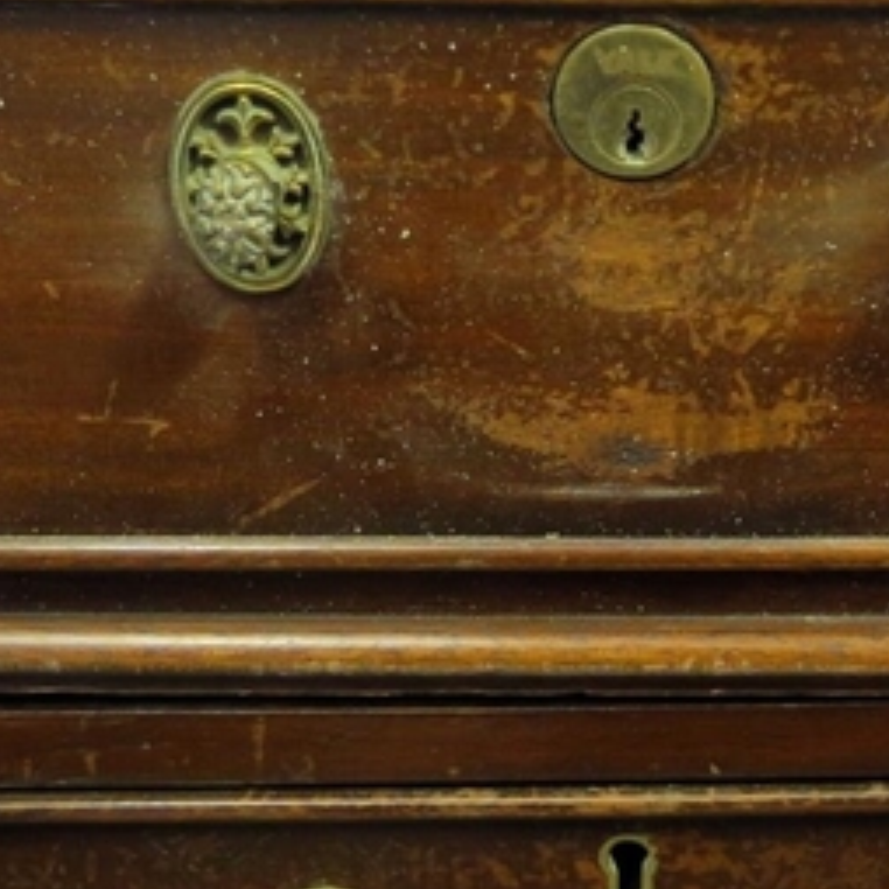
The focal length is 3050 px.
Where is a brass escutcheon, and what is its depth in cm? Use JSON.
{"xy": [250, 183], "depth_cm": 56.6}
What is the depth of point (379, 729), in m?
0.607
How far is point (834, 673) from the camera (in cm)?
59.4
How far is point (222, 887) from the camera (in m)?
0.622
